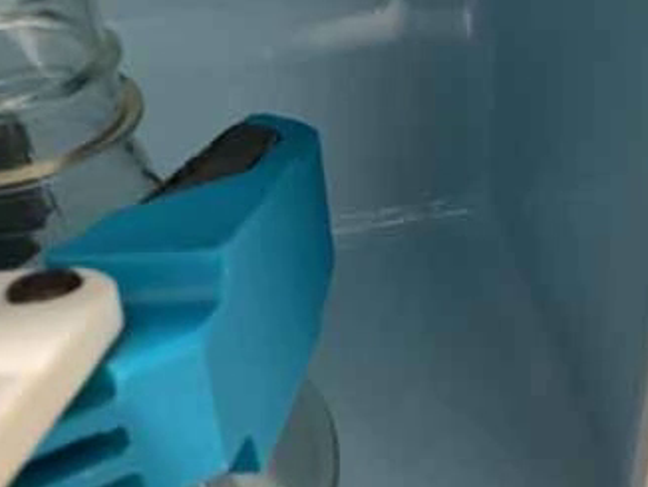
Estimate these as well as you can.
Q: Give me the range from the camera to the spot at (605, 466).
A: It's 8.0 in away.
Q: Tell me if the spot at (527, 486) is farther away than the spot at (424, 86).
A: No
Q: How far apart are the spot at (456, 26) and the spot at (376, 66) in real space, point to point?
A: Around 1.0 in.
Q: Can you tell how far the spot at (472, 98) is from the camera?
A: That's 10.2 in.
Q: What's the camera's distance to the spot at (376, 66)?
A: Roughly 10.2 in.
Q: I want to know how far the spot at (370, 30) is from the camera.
A: Depth: 10.0 in.
Q: How far away does the spot at (456, 26) sit from the point where this was shot?
A: The spot at (456, 26) sits about 9.9 in away.
